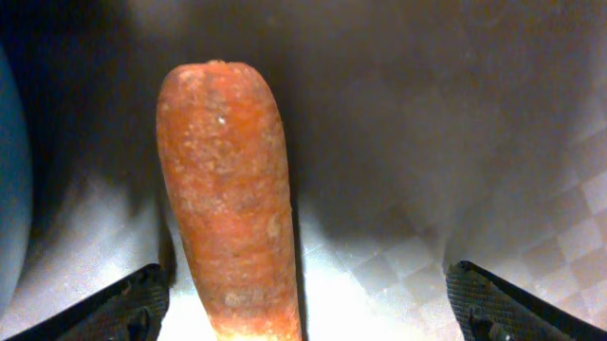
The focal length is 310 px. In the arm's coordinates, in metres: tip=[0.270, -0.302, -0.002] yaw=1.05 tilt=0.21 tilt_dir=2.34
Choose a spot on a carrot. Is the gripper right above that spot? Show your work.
Carrot: pixel (222, 151)
Where the gripper would land: (302, 280)
Gap right in the picture ≈ -0.017 m
Gap up in the picture ≈ 0.044 m
Picture right, in the arm's axes = (cos(yaw), sin(yaw)) = (cos(1.05), sin(1.05)) = (0.498, 0.867)
Picture up, in the arm's axes = (-sin(yaw), cos(yaw)) = (-0.867, 0.498)
Move = gap right × picture right + gap up × picture up = -0.017 × (0.498, 0.867) + 0.044 × (-0.867, 0.498) = (-0.047, 0.007) m
New position = tip + move = (0.270, -0.302) + (-0.047, 0.007) = (0.223, -0.295) m
Length of the move = √((-0.047)² + 0.007²) = 0.048 m
Lined up (within 0.02 m)? 0.048 ≥ 0.02, so no
